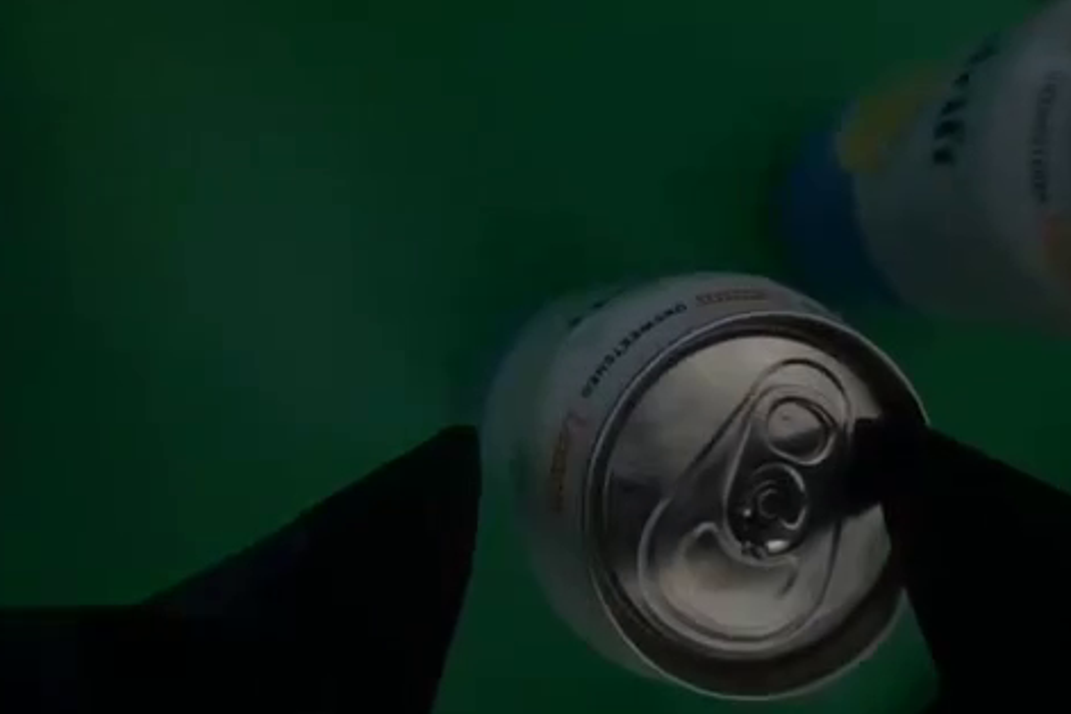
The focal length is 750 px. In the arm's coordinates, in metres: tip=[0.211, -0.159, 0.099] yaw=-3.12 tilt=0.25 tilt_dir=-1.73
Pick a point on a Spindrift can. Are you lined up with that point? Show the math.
Spindrift can: pixel (685, 389)
Going straight down, the gripper lands at: (663, 452)
Gap right in the image ≈ 0.003 m
Gap up in the image ≈ 0.010 m
Image right, in the arm's axes = (cos(yaw), sin(yaw)) = (cos(-3.12), sin(-3.12)) = (-1.000, -0.022)
Image up, in the arm's axes = (-sin(yaw), cos(yaw)) = (0.022, -1.000)
Move = gap right × image right + gap up × image up = 0.003 × (-1.000, -0.022) + 0.010 × (0.022, -1.000) = (-0.003, -0.010) m
Goal = tip + move = (0.211, -0.159) + (-0.003, -0.010) = (0.208, -0.169) m
Length of the move = √((-0.003)² + (-0.010)²) = 0.010 m
Lined up (within 0.02 m)? 0.010 < 0.02, so yes
